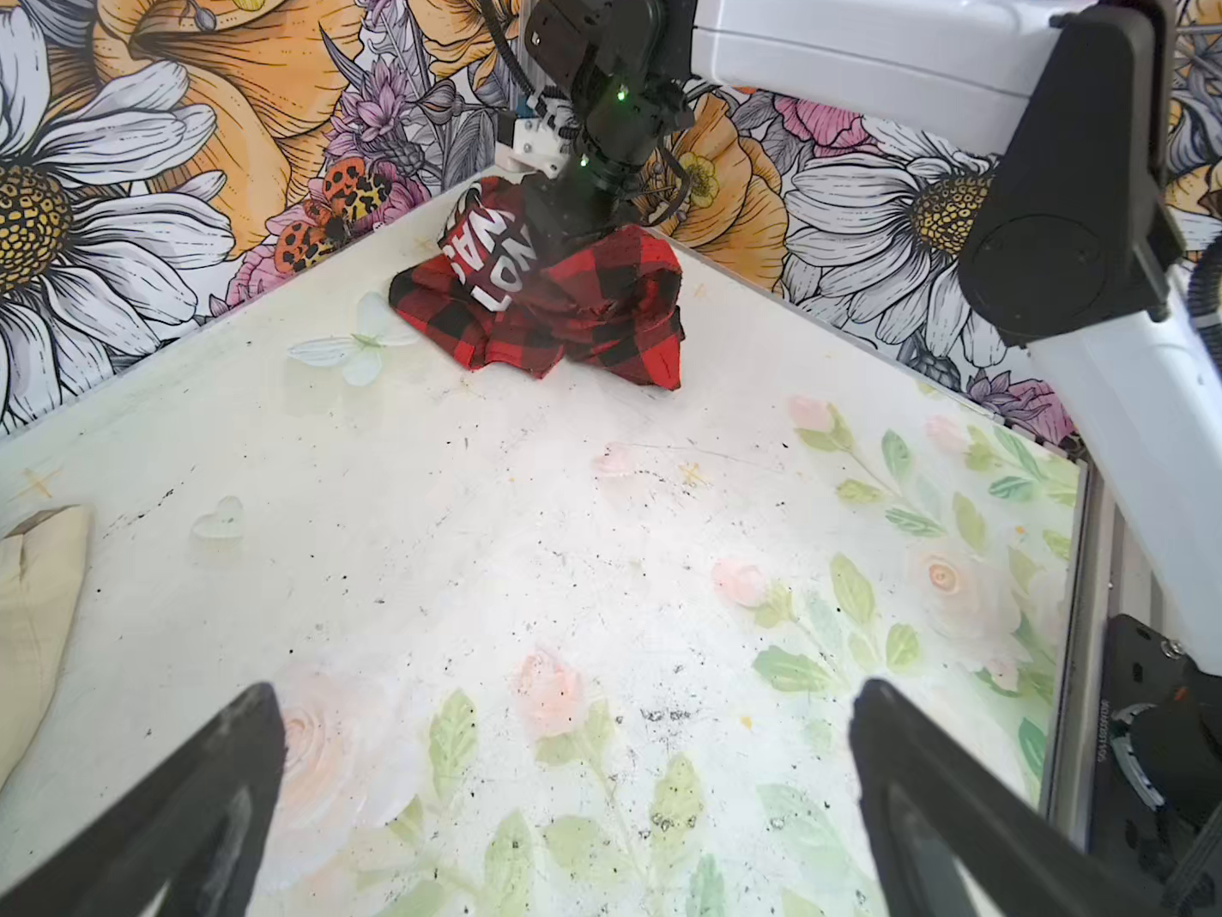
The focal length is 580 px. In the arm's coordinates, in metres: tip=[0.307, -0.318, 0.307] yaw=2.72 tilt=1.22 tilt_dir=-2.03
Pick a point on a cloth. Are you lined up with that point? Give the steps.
Cloth: pixel (497, 309)
Going straight down, the gripper lands at: (516, 893)
Offset right in the picture: about -0.039 m
Offset up in the picture: about 0.374 m
Picture right, in the arm's axes = (cos(yaw), sin(yaw)) = (cos(2.72), sin(2.72)) = (-0.912, 0.409)
Picture up, in the arm's axes = (-sin(yaw), cos(yaw)) = (-0.409, -0.912)
Move = offset right * picture right + offset up * picture up = -0.039 * (-0.912, 0.409) + 0.374 * (-0.409, -0.912) = (-0.117, -0.357) m
New position = tip + move = (0.307, -0.318) + (-0.117, -0.357) = (0.190, -0.675) m
Distance to move = sqrt((-0.117)^2 + (-0.357)^2) = 0.376 m
Lined up (within 0.02 m)? 0.376 >= 0.02, so no
